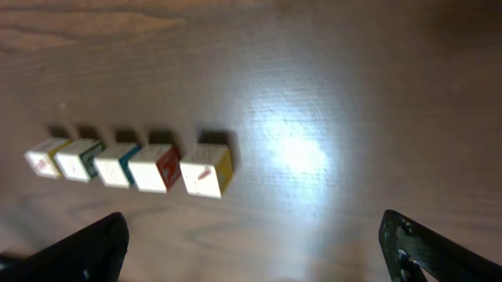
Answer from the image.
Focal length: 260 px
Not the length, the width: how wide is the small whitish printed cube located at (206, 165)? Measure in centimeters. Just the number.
4.1
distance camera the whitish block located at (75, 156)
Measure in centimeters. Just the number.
23.4
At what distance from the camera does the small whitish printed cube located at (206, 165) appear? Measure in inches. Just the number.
7.5
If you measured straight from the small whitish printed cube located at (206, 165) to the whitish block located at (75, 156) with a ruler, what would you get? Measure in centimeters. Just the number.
13.7
